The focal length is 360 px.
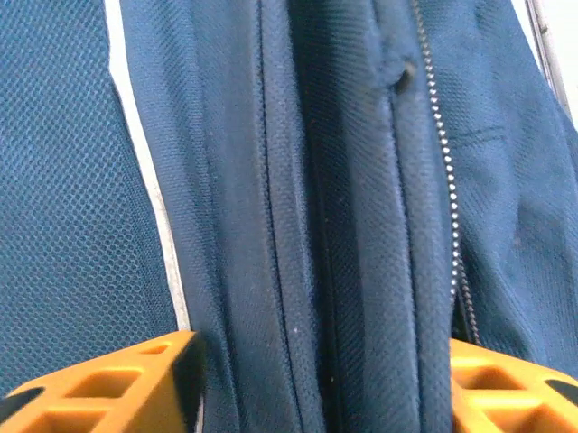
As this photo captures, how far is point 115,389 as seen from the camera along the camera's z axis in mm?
73

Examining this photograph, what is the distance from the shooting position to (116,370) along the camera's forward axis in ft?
0.234

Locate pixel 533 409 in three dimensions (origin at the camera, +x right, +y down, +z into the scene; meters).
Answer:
(0.040, 0.031, 0.057)

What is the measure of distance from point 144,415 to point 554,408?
65mm

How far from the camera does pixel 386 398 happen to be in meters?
0.056

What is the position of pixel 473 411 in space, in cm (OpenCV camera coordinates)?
(2.9, 3.0, 5.5)

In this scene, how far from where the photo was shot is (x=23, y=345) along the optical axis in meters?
0.109

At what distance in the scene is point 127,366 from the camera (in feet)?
0.235

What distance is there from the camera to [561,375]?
64mm

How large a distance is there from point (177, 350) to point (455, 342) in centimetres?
6.2

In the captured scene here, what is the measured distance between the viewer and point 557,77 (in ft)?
0.607

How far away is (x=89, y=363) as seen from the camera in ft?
0.236

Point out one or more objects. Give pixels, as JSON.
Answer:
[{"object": "backpack", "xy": [343, 180]}]

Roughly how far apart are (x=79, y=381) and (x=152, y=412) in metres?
0.017
